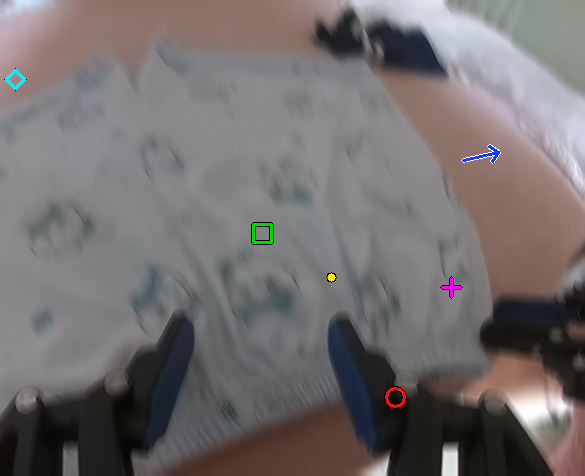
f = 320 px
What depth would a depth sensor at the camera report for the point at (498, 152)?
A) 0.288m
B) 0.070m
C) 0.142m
A) 0.288m
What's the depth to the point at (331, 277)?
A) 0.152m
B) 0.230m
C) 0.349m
A) 0.152m
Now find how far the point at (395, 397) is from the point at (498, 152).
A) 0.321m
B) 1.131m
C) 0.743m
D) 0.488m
A) 0.321m
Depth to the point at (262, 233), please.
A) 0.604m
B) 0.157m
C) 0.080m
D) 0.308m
B) 0.157m
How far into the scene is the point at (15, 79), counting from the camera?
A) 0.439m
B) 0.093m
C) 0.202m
C) 0.202m
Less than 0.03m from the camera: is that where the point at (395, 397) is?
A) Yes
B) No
B) No
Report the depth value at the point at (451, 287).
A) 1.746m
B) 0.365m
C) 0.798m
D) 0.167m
D) 0.167m
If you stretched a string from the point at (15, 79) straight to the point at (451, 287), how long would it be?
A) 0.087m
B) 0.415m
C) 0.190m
B) 0.415m
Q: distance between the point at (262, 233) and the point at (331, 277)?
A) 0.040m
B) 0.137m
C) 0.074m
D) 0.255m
A) 0.040m
